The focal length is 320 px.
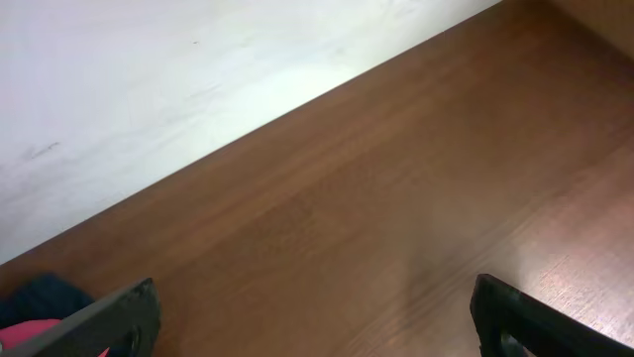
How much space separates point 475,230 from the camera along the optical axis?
0.540m

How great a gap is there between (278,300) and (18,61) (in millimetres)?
402

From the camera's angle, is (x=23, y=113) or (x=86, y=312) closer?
(x=86, y=312)

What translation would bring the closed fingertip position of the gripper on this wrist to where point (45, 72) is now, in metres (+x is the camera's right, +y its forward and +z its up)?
(-0.265, 0.214, 0.137)

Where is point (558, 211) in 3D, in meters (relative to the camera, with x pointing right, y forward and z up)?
(0.426, 0.566, -0.058)

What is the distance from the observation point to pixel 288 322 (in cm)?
46.2

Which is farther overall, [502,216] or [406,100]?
[406,100]

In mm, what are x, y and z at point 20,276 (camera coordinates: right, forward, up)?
(-435, 464, -141)

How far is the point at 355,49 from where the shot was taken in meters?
0.588

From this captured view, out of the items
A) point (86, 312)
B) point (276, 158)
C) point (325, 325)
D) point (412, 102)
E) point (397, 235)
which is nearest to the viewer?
point (86, 312)

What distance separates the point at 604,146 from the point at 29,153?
3.091 ft

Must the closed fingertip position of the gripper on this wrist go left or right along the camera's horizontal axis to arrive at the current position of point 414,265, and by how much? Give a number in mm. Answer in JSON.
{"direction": "right", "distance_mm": 153}

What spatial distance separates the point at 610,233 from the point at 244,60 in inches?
26.56

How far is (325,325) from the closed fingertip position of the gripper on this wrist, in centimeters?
40.8

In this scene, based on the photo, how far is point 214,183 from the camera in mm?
545

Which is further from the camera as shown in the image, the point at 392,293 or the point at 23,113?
the point at 392,293

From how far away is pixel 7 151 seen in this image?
347 mm

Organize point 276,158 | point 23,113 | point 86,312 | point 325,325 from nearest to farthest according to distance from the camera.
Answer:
point 86,312
point 23,113
point 325,325
point 276,158

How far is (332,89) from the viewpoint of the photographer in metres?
0.650

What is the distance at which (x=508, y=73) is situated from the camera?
2.308ft

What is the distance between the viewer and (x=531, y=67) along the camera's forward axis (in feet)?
2.349

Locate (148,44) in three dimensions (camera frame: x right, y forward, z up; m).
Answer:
(-0.186, 0.348, 0.147)

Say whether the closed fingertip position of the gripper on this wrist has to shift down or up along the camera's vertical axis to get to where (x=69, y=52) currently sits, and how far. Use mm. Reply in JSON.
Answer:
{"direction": "up", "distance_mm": 156}

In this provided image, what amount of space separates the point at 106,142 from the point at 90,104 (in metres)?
0.067

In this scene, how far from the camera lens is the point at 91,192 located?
470mm

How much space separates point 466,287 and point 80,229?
60.9 cm

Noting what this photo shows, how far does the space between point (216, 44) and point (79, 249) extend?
1.225 ft
